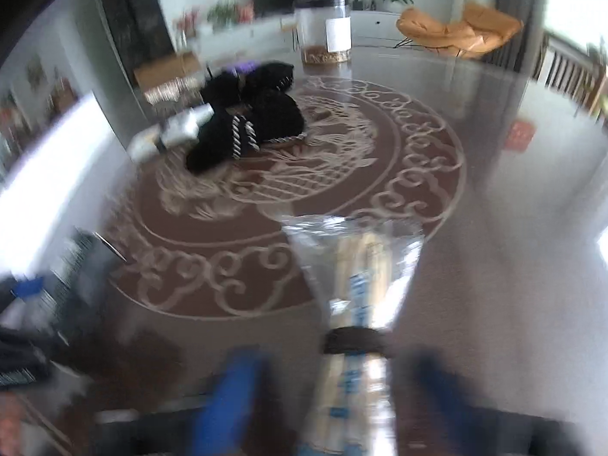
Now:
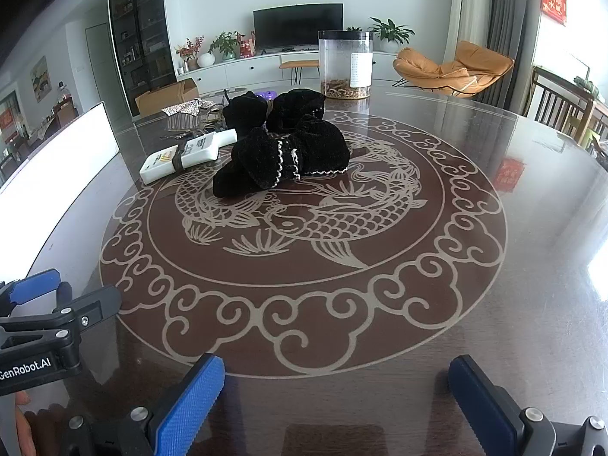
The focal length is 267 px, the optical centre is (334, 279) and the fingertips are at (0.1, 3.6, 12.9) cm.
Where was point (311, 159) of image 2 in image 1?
[267, 130]
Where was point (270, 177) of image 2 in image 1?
[228, 150]
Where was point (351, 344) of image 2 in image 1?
[278, 291]
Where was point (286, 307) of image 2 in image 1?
[229, 261]
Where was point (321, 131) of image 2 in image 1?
[277, 104]
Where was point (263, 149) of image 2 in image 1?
[220, 126]
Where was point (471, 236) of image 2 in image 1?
[417, 191]
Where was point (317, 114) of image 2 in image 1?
[281, 86]
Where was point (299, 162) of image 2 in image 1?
[256, 133]
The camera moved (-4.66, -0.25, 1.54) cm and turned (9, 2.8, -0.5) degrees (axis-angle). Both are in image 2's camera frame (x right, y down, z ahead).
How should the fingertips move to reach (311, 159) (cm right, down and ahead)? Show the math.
In image 1: (267, 130)
Lens distortion: too large to triangulate
Estimated depth ~ 18.5 cm
Right of the camera ~ -1.7 cm
Down from the camera ~ -9.0 cm
Offset = (right, down, depth) - fingertips = (-1.7, -9.0, 18.5) - (0.1, 3.6, 12.9) = (-1.8, -12.6, 5.6) cm
If I closed now, would that point be between the fingertips? no
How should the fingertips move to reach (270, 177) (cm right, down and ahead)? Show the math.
In image 1: (228, 150)
Lens distortion: too large to triangulate
Estimated depth ~ 17.5 cm
Right of the camera ~ -4.5 cm
Down from the camera ~ -7.2 cm
Offset = (right, down, depth) - fingertips = (-4.5, -7.2, 17.5) - (0.1, 3.6, 12.9) = (-4.6, -10.8, 4.6) cm
If I closed now, would that point be between the fingertips? no
